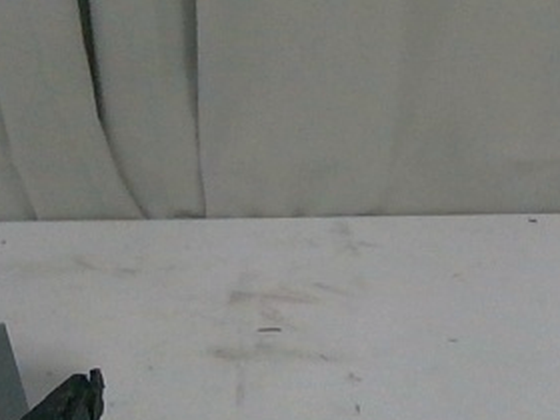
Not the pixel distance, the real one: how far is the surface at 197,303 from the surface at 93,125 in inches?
I get 5.5 inches.
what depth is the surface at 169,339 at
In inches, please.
The surface at 169,339 sits about 20.0 inches away.
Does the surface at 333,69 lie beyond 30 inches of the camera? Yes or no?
no
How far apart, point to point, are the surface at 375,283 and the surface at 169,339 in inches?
Looks like 5.6 inches.
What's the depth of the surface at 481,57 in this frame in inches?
20.5 inches, roughly.
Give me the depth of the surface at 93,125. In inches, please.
21.5 inches or so.
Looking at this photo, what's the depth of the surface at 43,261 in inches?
I'd estimate 23.1 inches.
